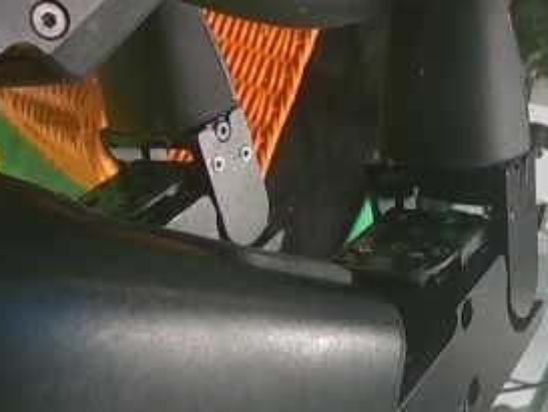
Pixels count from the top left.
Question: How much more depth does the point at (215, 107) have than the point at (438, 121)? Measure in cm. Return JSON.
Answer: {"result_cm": 4.0}

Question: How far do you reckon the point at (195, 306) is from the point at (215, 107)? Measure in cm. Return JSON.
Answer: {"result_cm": 9.5}

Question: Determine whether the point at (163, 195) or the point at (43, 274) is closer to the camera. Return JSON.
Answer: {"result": "point at (43, 274)"}

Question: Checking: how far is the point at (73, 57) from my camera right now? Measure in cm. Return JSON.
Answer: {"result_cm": 10.0}

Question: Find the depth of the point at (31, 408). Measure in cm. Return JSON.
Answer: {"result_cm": 7.0}

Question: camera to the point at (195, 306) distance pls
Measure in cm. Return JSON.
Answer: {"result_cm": 8.0}

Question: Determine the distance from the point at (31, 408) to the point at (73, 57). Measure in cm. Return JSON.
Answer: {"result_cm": 4.6}

